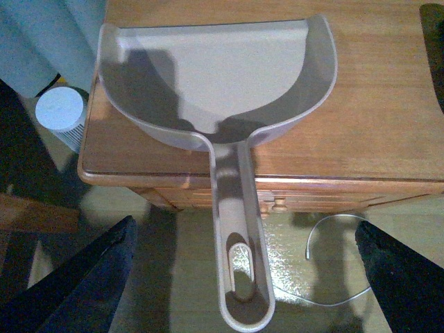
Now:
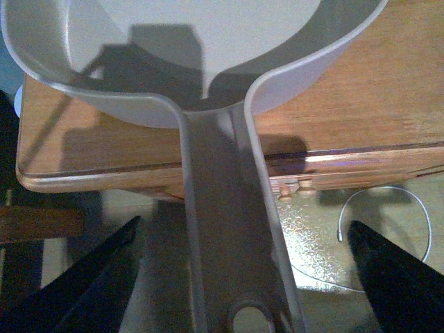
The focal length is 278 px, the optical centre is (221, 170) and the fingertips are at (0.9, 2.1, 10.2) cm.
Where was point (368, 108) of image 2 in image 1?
[321, 151]
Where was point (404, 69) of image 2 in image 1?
[346, 128]
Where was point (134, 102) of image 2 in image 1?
[179, 134]
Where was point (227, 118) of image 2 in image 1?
[234, 150]
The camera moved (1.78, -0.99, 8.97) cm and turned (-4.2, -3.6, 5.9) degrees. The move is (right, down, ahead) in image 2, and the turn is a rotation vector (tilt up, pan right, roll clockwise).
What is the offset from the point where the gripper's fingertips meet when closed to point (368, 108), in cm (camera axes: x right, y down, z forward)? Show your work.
In image 1: (321, 151)
Lens distortion: small, but the shift is too small to rely on once the turn is undone
Estimated depth ≈ 18.0 cm
Right of the camera = (x − centre x) × depth / focal length = (368 − 221) × 18.0 / 278 = 9.5 cm
Down from the camera = (y − centre y) × depth / focal length = (108 − 170) × 18.0 / 278 = -4.0 cm
From the fingertips = (right, down, depth) − fingertips = (9.5, -4.0, 18.0) − (0.9, 2.1, 10.2) = (8.6, -6.1, 7.8) cm
Is that point where the fingertips would close? no
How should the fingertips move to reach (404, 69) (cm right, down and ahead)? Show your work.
In image 1: (346, 128)
Lens distortion: small
With the camera's turn undone = (346, 128) rotated by (4.2, 3.6, -5.9) degrees = (363, 91)
Disparity in x = 363 − 404 = -41 px
Pixels from centre = 363 − 221 = 142 px
Depth = (focal length × move right − pixels from centre × move ahead) / disparity = (278 × 1.78 − 142 × 8.97) / (-41) = (494.84 − 1273.74) / (-41) = -778.9 / (-41) = 19.0 cm
Right of the camera ≈ 12.7 cm
Down from the camera ≈ -7.0 cm
From the fingertips = (right, down, depth) − fingertips = (12.7, -7.0, 19.0) − (0.9, 2.1, 10.2) = (11.8, -9.1, 8.8) cm
Is that point where the fingertips would close? no
